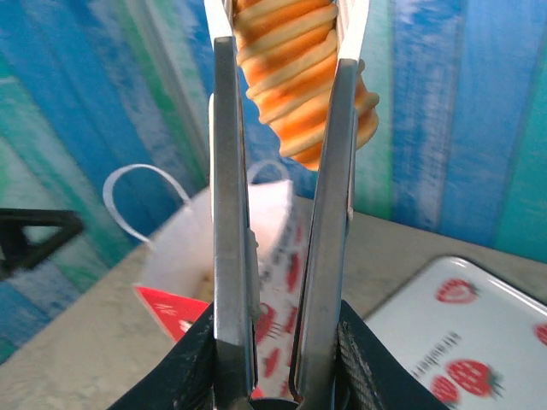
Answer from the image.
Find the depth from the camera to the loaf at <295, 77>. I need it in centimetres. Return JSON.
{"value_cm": 15.3}

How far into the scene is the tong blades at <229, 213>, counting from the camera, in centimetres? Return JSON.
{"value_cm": 8.9}

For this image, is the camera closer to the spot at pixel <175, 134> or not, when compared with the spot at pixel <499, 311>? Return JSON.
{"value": false}

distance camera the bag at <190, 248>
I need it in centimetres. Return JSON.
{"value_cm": 45.7}

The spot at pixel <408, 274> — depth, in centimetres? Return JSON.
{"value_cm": 59.9}

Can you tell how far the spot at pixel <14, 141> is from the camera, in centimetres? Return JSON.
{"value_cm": 63.5}

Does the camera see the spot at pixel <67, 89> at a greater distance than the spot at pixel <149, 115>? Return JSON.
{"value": false}

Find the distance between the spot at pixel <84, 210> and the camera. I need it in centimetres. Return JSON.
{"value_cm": 77.0}

